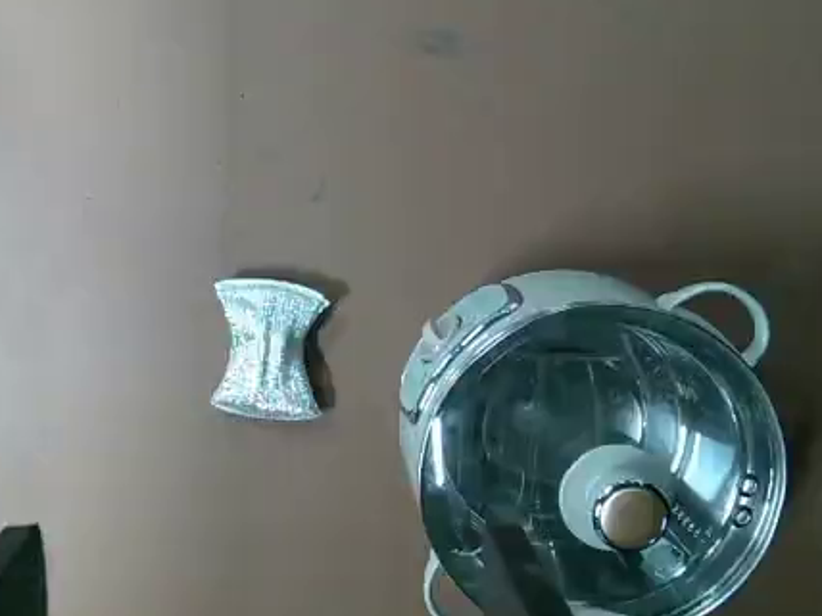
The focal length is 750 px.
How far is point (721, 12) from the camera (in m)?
0.567
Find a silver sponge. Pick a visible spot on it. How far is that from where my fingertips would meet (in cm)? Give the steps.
Where the fingertips would meet: at (271, 532), depth: about 15.6 cm
Silver sponge: at (271, 350), depth: about 61.0 cm
Ahead = object depth - fingertip depth = 61.0 - 15.6 = 45.4 cm
Right of the fingertips: about -2.4 cm
Down from the fingertips: about 1.0 cm
Total distance = sqrt(ahead^2 + right^2 + down^2) = sqrt(45.4^2 + (-2.4)^2 + 1.0^2) = 45.5 cm
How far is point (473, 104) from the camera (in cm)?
58.8
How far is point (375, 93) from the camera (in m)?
0.591
